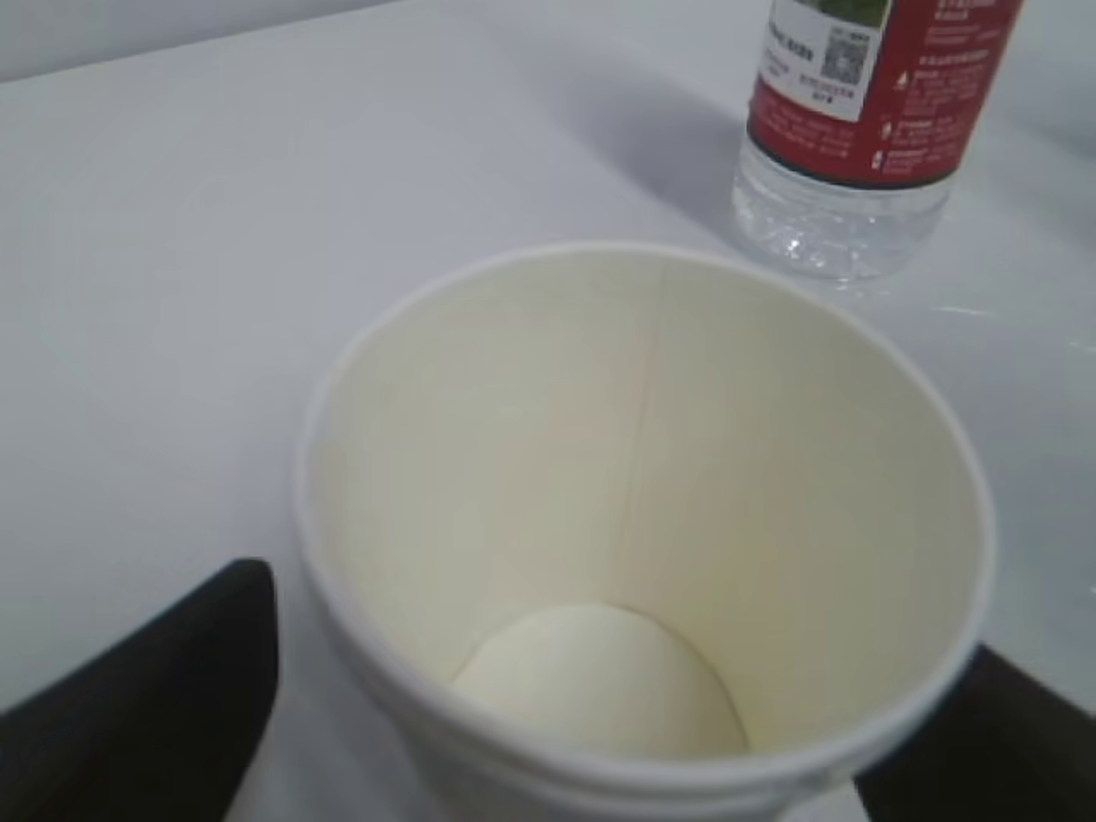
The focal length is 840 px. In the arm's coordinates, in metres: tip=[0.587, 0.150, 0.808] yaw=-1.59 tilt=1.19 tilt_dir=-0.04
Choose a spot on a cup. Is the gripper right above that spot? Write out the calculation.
Cup: pixel (595, 660)
Going straight down, the gripper lands at: (552, 751)
Gap right in the image ≈ 0.008 m
Gap up in the image ≈ 0.017 m
Image right, in the arm's axes = (cos(yaw), sin(yaw)) = (cos(-1.59), sin(-1.59)) = (-0.019, -1.000)
Image up, in the arm's axes = (-sin(yaw), cos(yaw)) = (1.000, -0.019)
Move = gap right × image right + gap up × image up = 0.008 × (-0.019, -1.000) + 0.017 × (1.000, -0.019) = (0.017, -0.008) m
Goal = tip + move = (0.587, 0.150) + (0.017, -0.008) = (0.604, 0.142) m
Distance to move = √(0.017² + (-0.008)²) = 0.019 m
Lined up (within 0.02 m)? 0.019 < 0.02, so yes
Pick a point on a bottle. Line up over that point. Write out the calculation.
Bottle: pixel (874, 86)
Going straight down, the gripper lands at: (552, 751)
Gap right in the image ≈ 0.078 m
Gap up in the image ≈ 0.149 m
Image right, in the arm's axes = (cos(yaw), sin(yaw)) = (cos(-1.59), sin(-1.59)) = (-0.019, -1.000)
Image up, in the arm's axes = (-sin(yaw), cos(yaw)) = (1.000, -0.019)
Move = gap right × image right + gap up × image up = 0.078 × (-0.019, -1.000) + 0.149 × (1.000, -0.019) = (0.148, -0.081) m
Goal = tip + move = (0.587, 0.150) + (0.148, -0.081) = (0.735, 0.069) m
Distance to move = √(0.148² + (-0.081)²) = 0.169 m
Lined up to begin with (within 0.02 m)? 0.169 ≥ 0.02, so no
